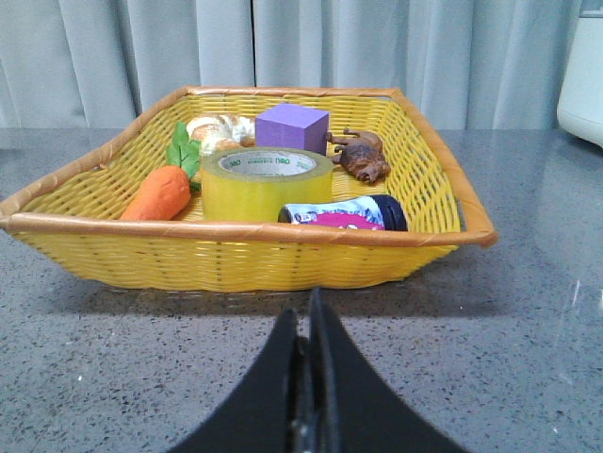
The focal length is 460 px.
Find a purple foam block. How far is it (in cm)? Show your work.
Location: (291, 127)
Opposite edges: (255, 121), (327, 132)
Size in pixels = √((327 - 255)² + (132 - 121)²) = 73 px
True size ≈ 7.9 cm
Depth = focal length × true size / size in pixels = 460 × 7.9 / 73 = 49.8 cm
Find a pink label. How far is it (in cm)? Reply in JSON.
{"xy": [345, 218], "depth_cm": 29.6}
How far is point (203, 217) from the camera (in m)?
0.41
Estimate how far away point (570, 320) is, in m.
0.28
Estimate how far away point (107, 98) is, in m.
0.75
